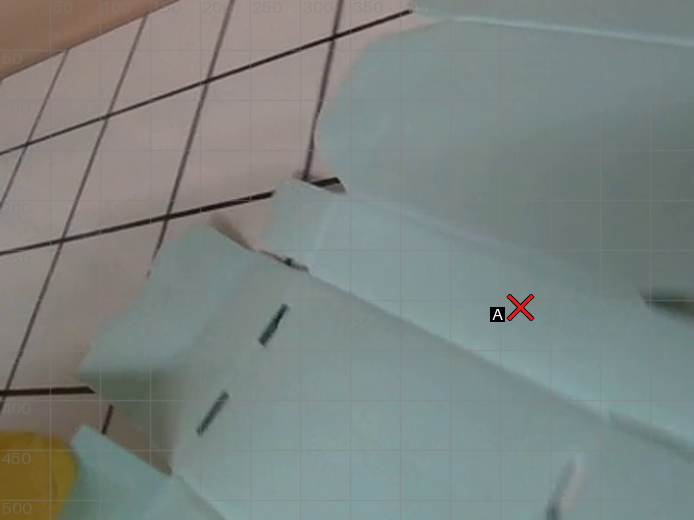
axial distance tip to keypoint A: 149 mm
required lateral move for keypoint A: right
